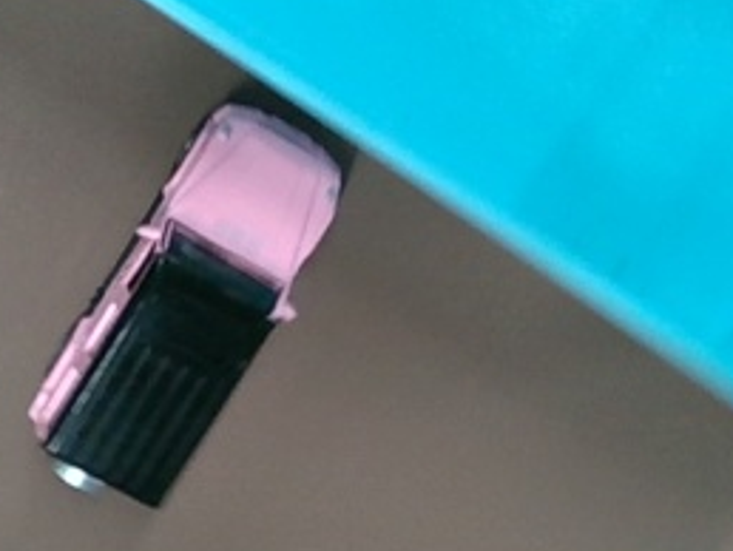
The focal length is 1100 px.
Of the spot at pixel (717,143) and the jeep near (180,313), is the latter farther from the camera? (yes/no)
Answer:
no
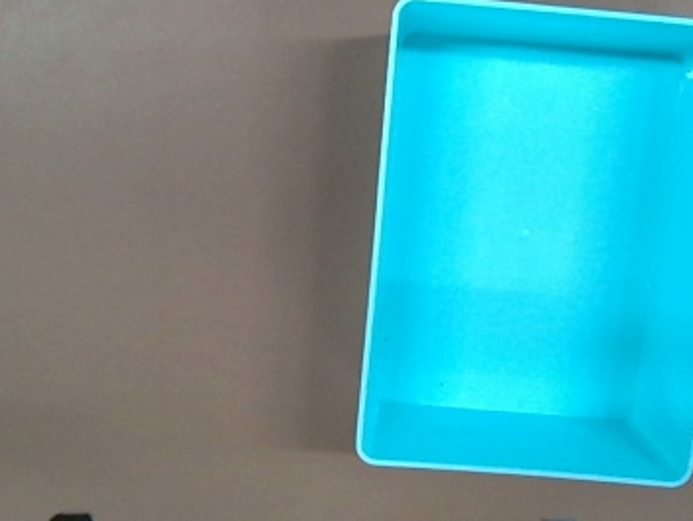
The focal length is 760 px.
Of the spot at pixel (452,22) and the spot at pixel (256,496), is the latter farther from the camera? (yes/no)
Answer:
yes
